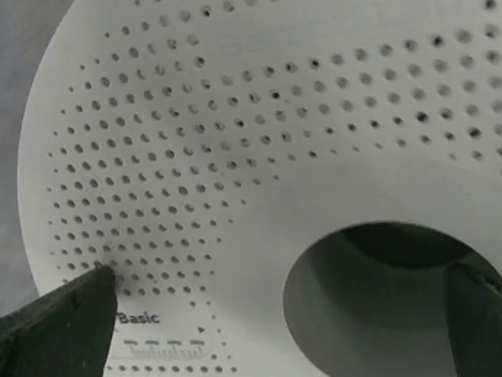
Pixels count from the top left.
How far should the hand move laterally to line up with the white perforated spool?
Maybe 40 mm right.
What is the depth gap between the gripper fingertips and the white perforated spool, along the approach direction only?
11 mm in the pointing direction.
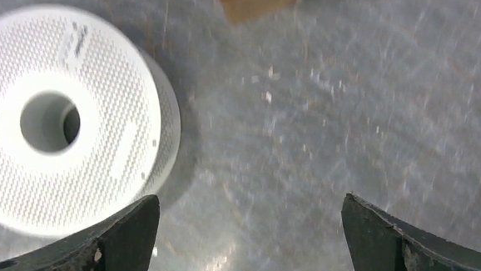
How far should the hand move laterally to line up with the spool located at (42, 46)?
Maybe 180 mm left.
What is the depth gap between the gripper fingertips and the spool located at (42, 46), along the approach direction only?
178 mm in the pointing direction.
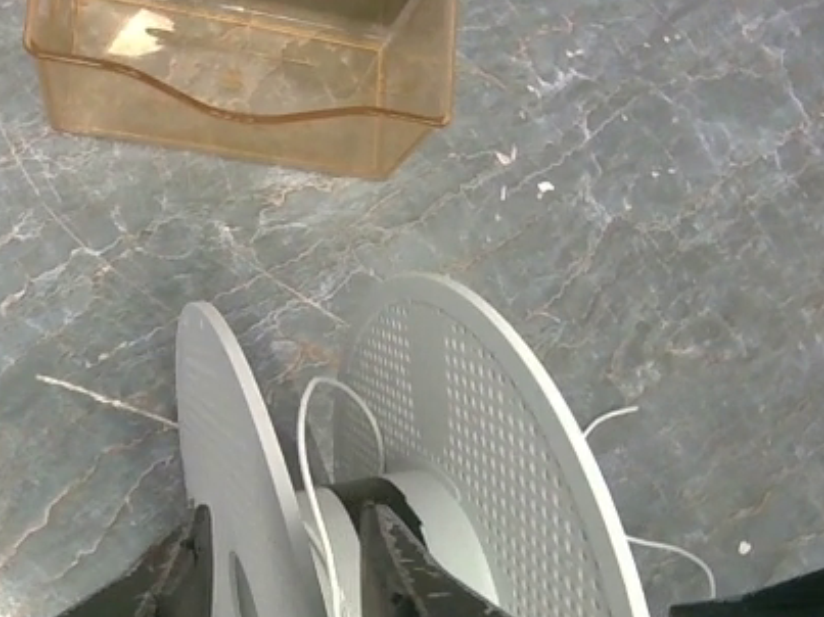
How far should the hand move laterally to line up with the amber translucent plastic box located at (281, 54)?
Maybe 3 mm left.
What is the depth gap between the gripper fingertips and the amber translucent plastic box, along the approach direction only?
288 mm in the pointing direction.
